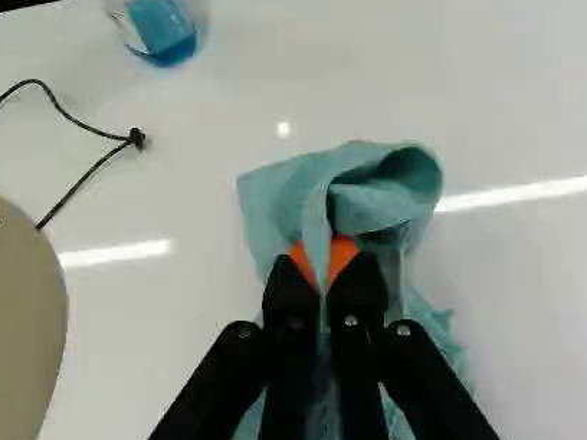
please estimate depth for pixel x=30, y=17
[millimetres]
The camera is 432 millimeters from pixel x=30, y=17.
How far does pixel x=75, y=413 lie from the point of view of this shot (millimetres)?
Looks like 229 millimeters.
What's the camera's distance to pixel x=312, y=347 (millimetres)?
127 millimeters.
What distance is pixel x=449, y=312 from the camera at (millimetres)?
I'd estimate 217 millimeters.
